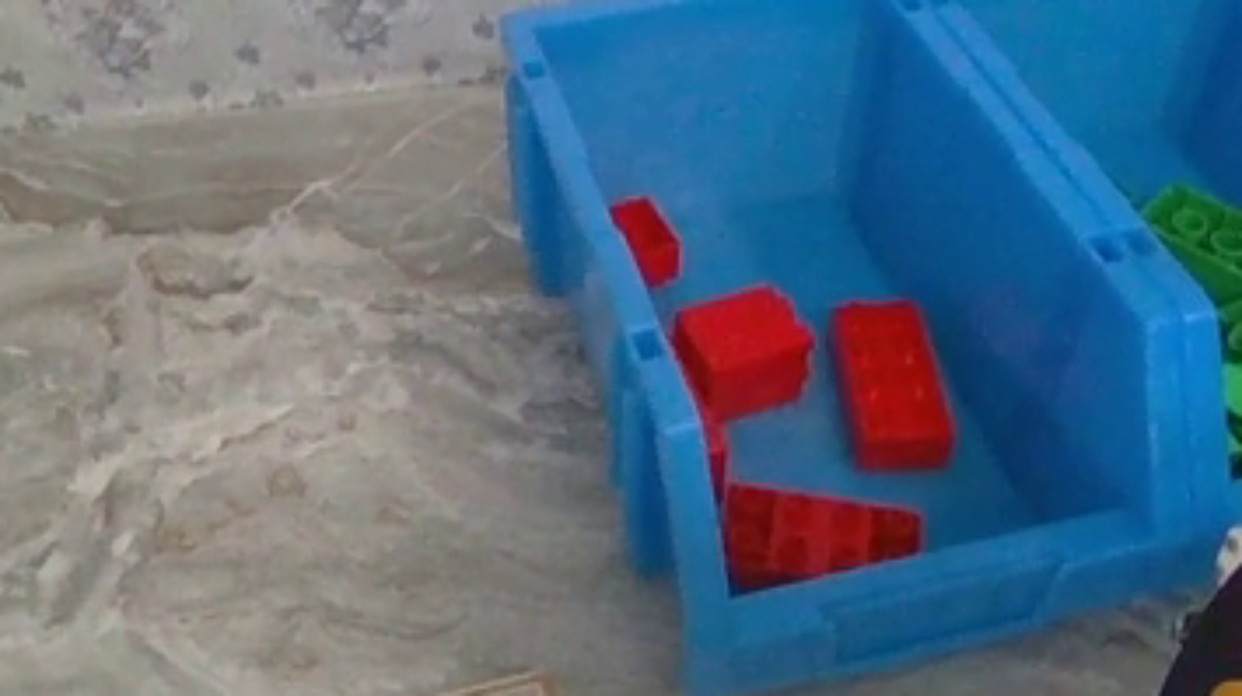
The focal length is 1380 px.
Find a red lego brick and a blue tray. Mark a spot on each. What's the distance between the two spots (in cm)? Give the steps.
Red lego brick: at (883, 348), depth ≈ 50.4 cm
Blue tray: at (935, 127), depth ≈ 48.6 cm
Offset across the image ≈ 8.0 cm
Depth offset = 50.4 - 48.6 = 1.8 cm
Straight-line distance = sqrt(offset across the image^2 + depth offset^2) = sqrt(8.0^2 + 1.8^2) = 8.2 cm
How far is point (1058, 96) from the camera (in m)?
0.579
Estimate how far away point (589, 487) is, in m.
0.494
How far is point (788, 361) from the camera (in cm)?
49.6
